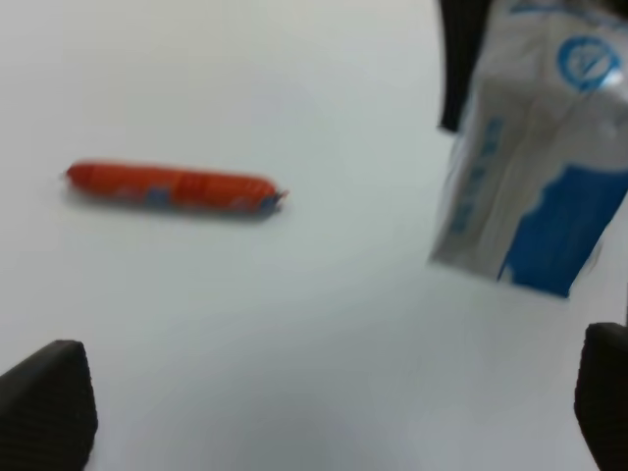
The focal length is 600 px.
From the jaws, how far left or right is the carton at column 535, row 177? Report lengths in centimetres. Use a full sentence.
Measured sideways from the fingers, the position of the carton is 5 cm to the right.
Give the lateral move that would center the gripper on the red sausage-shaped tube. Report lengths in centimetres. Use a full sentence.
The lateral shift required before the jaws line up with the red sausage-shaped tube is 11 cm to the left.
How far must you still advance to be level with the red sausage-shaped tube? Report lengths in centimetres. Use a full sentence.
Along the tool axis, the red sausage-shaped tube sits beyond the tool tip by 32 cm.
What is the remaining forward travel for the fingers to reach the carton? Report lengths in centimetres. Use a full sentence.
The forward offset of the carton from the gripper's fingertips along the approach axis is 5 cm.
